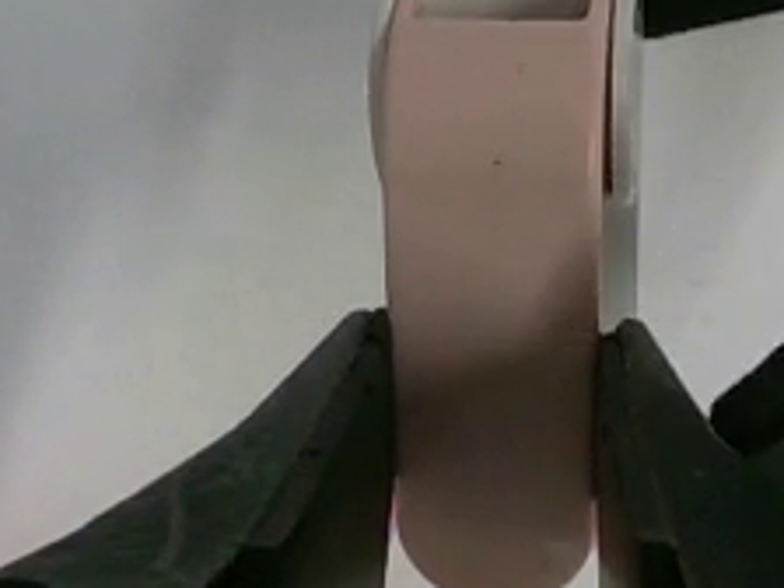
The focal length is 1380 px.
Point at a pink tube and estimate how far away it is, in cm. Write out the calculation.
Location: (491, 71)
Edges: (388, 288), (595, 296)
Size in pixels = sqrt((595 - 388)^2 + (296 - 288)^2) = 207 px
Real size: about 2.0 cm
Depth = focal length * real size / size in pixels = 1380 * 2.0 / 207 = 13.3 cm
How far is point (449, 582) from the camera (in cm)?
14.7
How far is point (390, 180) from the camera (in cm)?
13.2
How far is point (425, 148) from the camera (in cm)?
13.1
